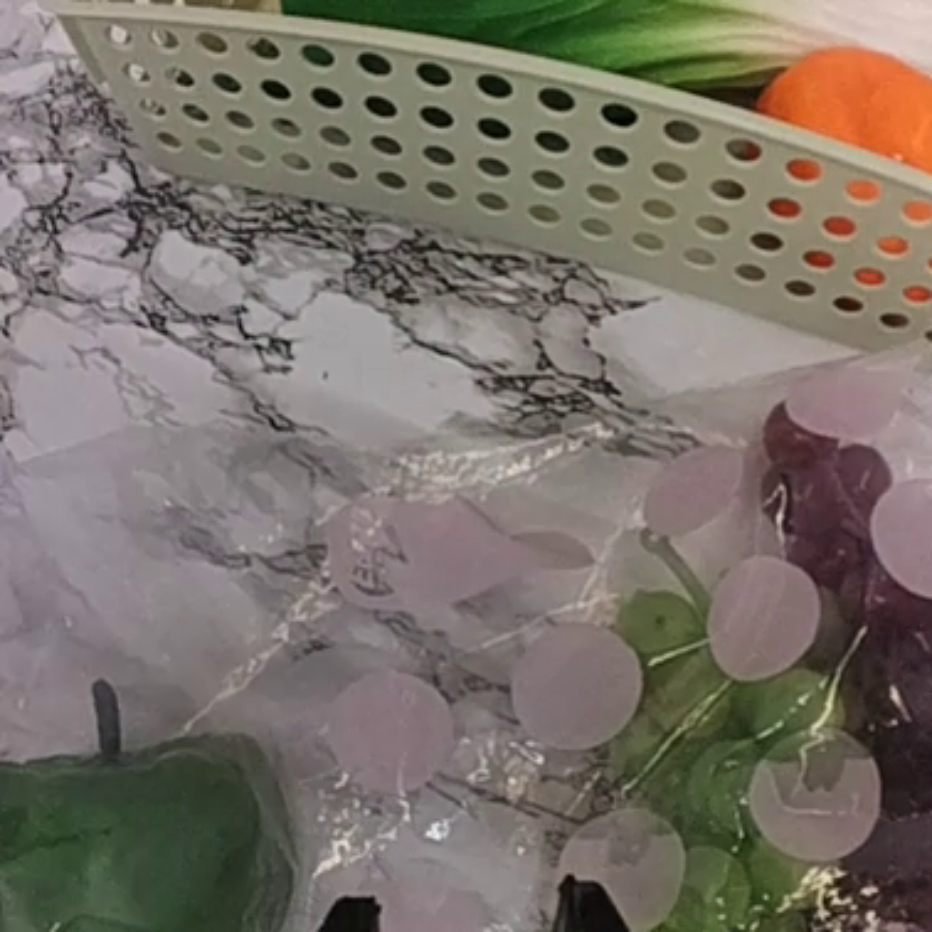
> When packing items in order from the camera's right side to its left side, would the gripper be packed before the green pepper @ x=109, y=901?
yes
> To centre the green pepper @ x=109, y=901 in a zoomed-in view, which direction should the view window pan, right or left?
left
